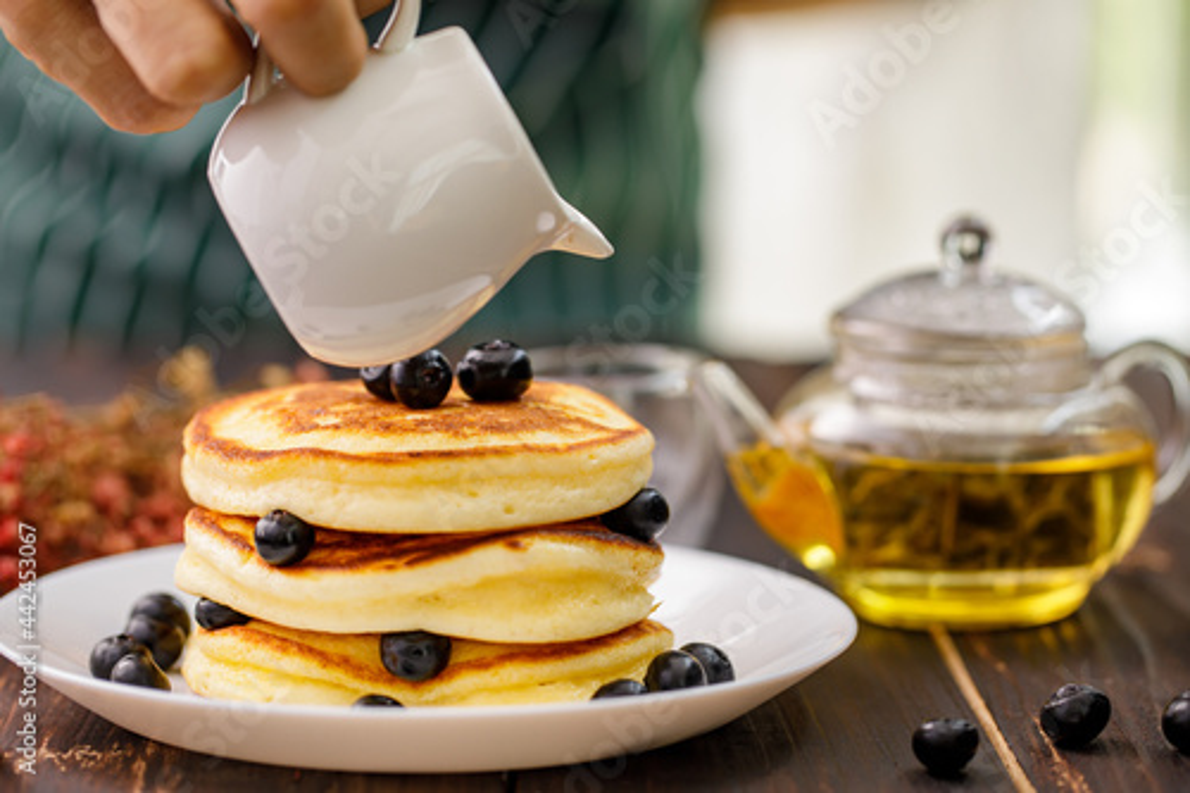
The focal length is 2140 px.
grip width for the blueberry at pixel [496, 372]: 0.7 in
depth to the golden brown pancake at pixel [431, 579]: 18.4 in
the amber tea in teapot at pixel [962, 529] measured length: 4.0 in
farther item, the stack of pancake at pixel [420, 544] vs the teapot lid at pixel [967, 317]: the teapot lid
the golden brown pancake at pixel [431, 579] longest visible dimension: 4.2 in
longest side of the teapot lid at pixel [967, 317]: 2.7 in
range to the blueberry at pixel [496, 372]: 20.0 in
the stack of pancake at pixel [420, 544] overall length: 4.2 in
